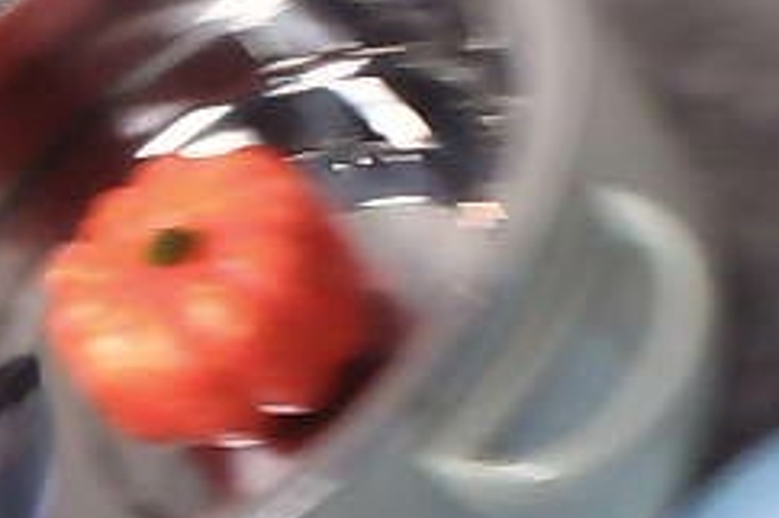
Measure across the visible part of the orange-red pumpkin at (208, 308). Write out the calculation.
Actual size ≈ 7.5 cm
Edges: (82, 393), (336, 222)
Apparent size = √((336 - 82)² + (393 - 222)²) = 306 px
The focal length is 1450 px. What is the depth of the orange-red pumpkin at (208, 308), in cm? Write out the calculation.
Depth = focal length · actual size / apparent size = 1450 · 7.5 / 306 = 35.5 cm
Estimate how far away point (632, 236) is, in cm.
31.2
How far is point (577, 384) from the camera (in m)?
0.307
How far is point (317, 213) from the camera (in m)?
0.377
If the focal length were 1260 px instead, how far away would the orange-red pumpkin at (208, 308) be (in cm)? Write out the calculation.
Depth = focal length · actual size / apparent size = 1260 · 7.5 / 306 = 30.9 cm
